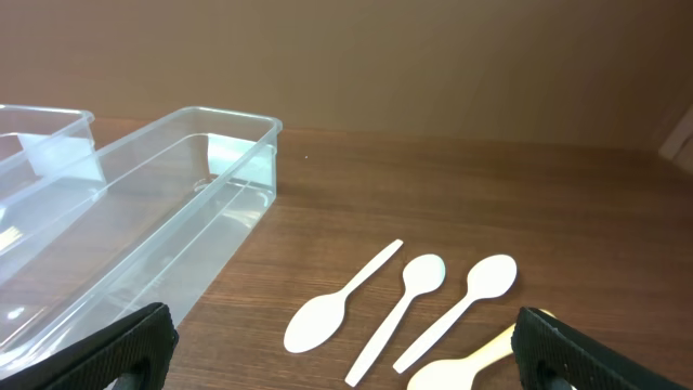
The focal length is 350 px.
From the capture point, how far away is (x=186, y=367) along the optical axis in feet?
0.848

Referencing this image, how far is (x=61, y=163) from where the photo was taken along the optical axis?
0.365 metres

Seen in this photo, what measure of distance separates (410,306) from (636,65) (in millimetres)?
562

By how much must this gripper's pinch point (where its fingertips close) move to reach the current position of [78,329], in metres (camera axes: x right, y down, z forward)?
(-0.144, 0.039, 0.095)

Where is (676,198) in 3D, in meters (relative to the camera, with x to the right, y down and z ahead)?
(0.477, 0.007, 0.498)

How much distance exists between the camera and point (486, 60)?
558 millimetres

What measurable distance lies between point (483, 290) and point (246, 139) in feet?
1.020

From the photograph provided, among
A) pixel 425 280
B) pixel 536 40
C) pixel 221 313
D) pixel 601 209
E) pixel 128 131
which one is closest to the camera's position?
pixel 221 313

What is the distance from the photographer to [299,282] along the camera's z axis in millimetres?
334

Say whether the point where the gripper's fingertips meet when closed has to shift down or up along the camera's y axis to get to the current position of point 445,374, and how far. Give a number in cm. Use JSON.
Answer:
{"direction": "down", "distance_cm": 9.9}

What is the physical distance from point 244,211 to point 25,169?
0.675ft

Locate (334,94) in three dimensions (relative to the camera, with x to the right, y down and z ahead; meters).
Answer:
(-0.016, -0.168, 0.597)

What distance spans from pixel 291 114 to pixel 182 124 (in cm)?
23.4

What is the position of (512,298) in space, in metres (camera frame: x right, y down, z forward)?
(0.161, 0.099, 0.331)

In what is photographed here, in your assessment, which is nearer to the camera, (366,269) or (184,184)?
(366,269)

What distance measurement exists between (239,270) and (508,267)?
26.4 cm

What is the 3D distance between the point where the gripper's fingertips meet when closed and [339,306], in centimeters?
22.4

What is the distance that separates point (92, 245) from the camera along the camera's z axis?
348 millimetres

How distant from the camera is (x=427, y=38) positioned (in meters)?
0.543

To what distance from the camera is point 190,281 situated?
293mm

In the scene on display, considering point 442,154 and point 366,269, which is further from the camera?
point 442,154

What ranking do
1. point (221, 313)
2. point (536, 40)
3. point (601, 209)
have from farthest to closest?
point (536, 40) → point (601, 209) → point (221, 313)

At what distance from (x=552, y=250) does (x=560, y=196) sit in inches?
5.17

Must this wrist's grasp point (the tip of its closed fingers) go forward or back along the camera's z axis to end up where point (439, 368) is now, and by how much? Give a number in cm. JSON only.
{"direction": "forward", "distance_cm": 16.7}

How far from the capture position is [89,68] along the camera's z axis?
58.3 cm

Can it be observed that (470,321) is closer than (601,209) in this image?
Yes

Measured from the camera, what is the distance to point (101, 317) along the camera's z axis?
0.205 m
